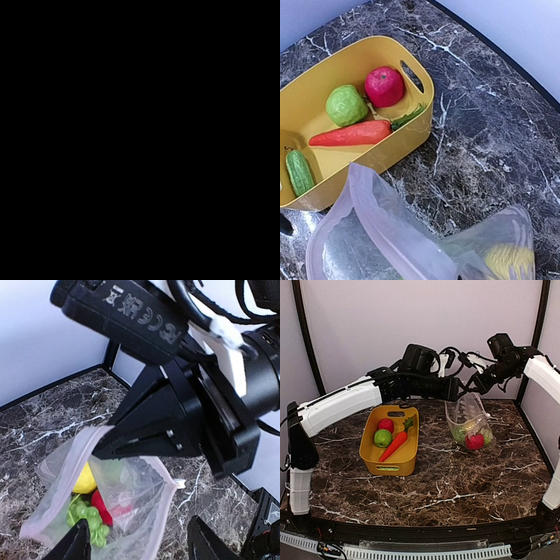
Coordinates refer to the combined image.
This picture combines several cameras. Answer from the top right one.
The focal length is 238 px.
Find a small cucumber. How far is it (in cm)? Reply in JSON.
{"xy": [298, 172], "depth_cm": 36.3}
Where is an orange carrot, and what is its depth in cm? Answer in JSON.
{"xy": [354, 134], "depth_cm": 38.8}
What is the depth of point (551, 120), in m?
0.433
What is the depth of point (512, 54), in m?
0.498
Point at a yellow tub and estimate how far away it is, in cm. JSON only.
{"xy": [409, 124], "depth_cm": 30.6}
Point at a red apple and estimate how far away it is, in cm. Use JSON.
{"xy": [383, 86], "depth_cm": 39.1}
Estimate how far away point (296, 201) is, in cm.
27.4
